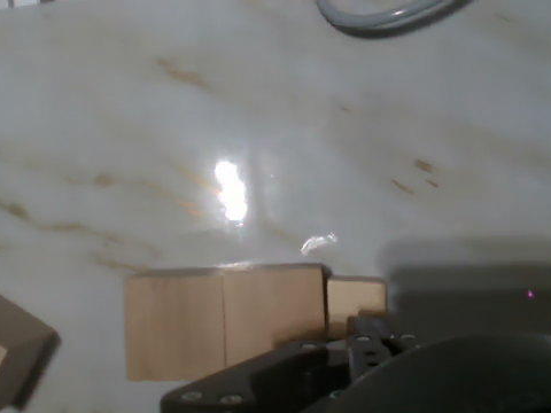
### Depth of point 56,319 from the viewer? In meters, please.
0.304

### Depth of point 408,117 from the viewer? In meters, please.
0.295

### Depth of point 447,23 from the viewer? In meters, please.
0.295

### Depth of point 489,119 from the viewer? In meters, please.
0.292

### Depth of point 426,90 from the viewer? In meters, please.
0.294

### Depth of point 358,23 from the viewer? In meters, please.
0.283

